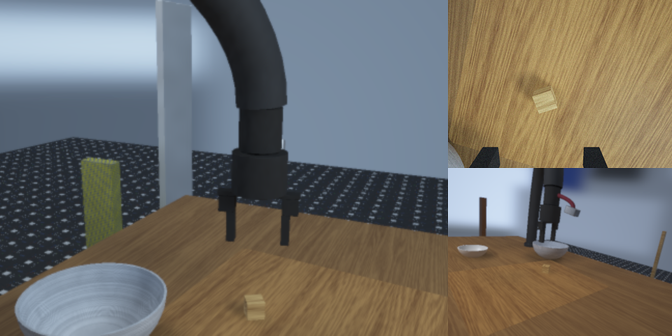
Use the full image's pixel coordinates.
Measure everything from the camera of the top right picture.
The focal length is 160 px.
In the wrist view, the vertical jog that puts the tool tip in line with the block at column 545, row 99 is 0.4 in up.
